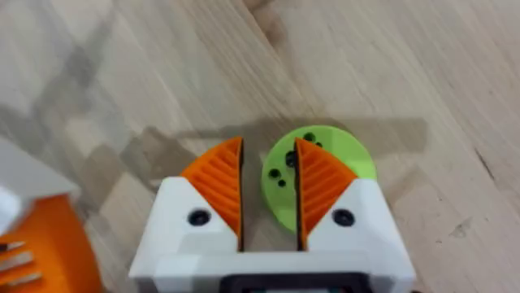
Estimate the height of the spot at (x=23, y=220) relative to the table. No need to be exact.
Around 16 centimetres
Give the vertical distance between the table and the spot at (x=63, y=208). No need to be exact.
Around 15 centimetres
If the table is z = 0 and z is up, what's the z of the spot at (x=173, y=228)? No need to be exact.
Around 15 centimetres
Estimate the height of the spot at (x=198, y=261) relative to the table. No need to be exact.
Around 16 centimetres
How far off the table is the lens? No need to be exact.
Around 25 centimetres
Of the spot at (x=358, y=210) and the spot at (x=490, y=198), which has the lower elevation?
The spot at (x=490, y=198)
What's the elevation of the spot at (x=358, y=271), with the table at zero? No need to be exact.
Around 16 centimetres
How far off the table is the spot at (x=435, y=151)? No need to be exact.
Around 0 centimetres
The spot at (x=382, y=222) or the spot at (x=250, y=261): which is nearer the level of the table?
The spot at (x=382, y=222)
